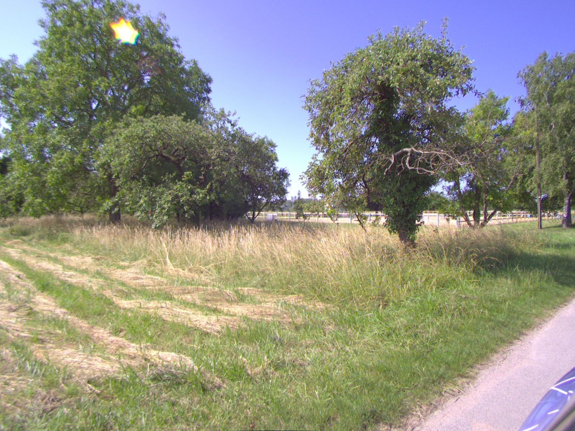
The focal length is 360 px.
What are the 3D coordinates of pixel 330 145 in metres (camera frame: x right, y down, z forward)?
(1.20, -1.89, 10.01)

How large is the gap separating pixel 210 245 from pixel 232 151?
7.01 metres

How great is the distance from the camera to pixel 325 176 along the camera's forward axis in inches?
397

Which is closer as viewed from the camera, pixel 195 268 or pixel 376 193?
pixel 195 268

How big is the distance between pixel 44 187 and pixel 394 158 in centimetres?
1797

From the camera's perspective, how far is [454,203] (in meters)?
15.7

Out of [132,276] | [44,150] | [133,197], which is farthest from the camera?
[44,150]

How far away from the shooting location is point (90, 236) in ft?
50.5

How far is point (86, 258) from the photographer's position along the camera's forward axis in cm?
1183

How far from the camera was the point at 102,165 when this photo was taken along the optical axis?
13898 millimetres

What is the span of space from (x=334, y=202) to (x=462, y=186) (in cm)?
716

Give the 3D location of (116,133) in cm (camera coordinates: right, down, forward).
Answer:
(-748, -346, 1532)

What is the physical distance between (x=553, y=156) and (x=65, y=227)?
35.0 metres

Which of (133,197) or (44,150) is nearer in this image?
(133,197)

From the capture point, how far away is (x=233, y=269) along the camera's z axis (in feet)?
27.5

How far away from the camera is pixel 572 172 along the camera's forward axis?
2895 cm

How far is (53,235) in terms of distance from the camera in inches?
712

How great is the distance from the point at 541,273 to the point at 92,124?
1947 cm

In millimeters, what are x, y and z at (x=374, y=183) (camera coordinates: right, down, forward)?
(2861, -1005, 11801)

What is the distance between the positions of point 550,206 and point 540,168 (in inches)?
328

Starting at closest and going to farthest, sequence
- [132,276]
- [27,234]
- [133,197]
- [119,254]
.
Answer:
[132,276]
[119,254]
[133,197]
[27,234]

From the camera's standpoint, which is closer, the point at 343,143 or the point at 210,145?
the point at 343,143

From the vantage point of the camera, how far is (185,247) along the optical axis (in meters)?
9.90
